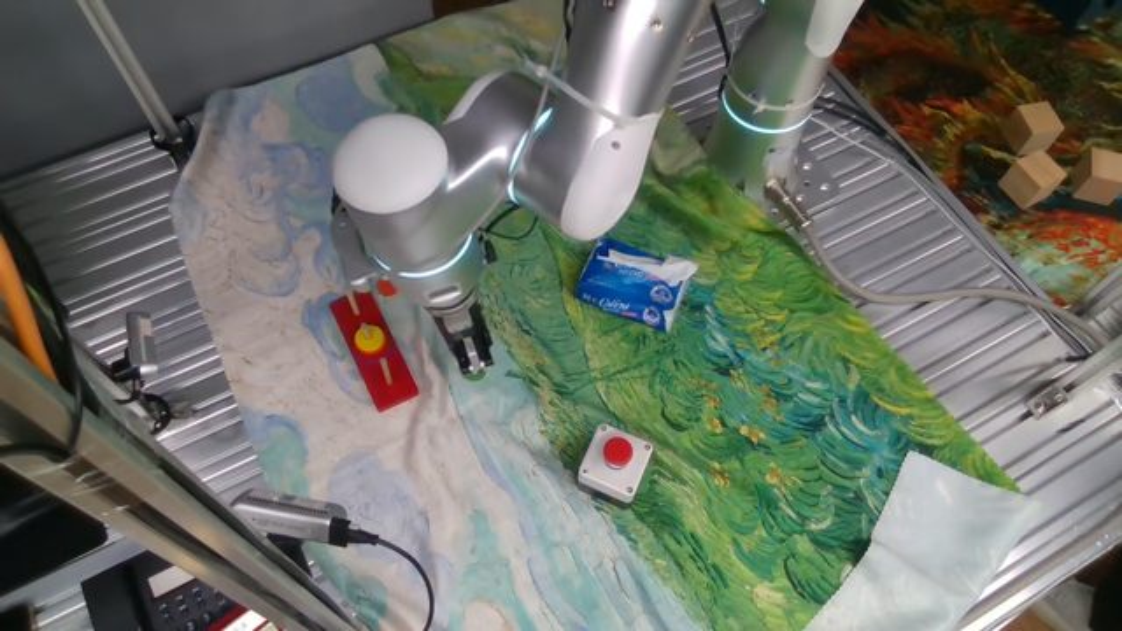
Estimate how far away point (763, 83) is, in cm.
102.0
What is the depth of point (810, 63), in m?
0.98
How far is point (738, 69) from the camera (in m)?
1.04
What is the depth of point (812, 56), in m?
0.97
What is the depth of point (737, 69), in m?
1.05
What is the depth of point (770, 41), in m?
0.97
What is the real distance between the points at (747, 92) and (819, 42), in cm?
12.2
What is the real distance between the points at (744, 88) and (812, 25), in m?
0.14
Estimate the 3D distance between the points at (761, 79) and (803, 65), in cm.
5.6
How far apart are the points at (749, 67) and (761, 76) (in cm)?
2.0
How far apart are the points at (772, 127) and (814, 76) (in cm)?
9.1
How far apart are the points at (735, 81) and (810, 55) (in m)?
0.12
